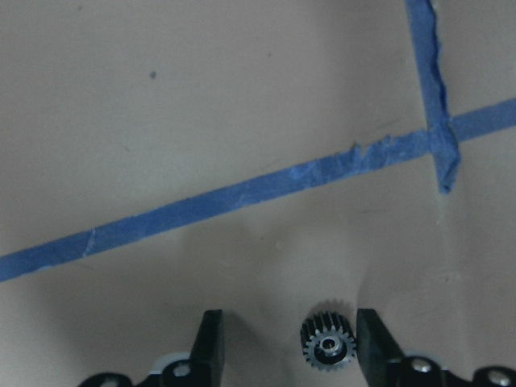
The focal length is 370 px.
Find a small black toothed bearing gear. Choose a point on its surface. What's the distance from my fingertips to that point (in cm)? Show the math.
Where the fingertips would meet: pixel (289, 329), depth ≈ 16.0 cm
Small black toothed bearing gear: pixel (328, 344), depth ≈ 15.5 cm
Forward = object depth - fingertip depth = 15.5 - 16.0 = -0.5 cm
Right of the fingertips ≈ 1.6 cm
Down from the fingertips ≈ 0.5 cm
Distance = sqrt(forward^2 + right^2 + down^2) = sqrt((-0.5)^2 + 1.6^2 + 0.5^2) = 1.7 cm
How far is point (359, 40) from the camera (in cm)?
12.8
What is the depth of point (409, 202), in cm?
14.4
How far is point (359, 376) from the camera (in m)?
0.165
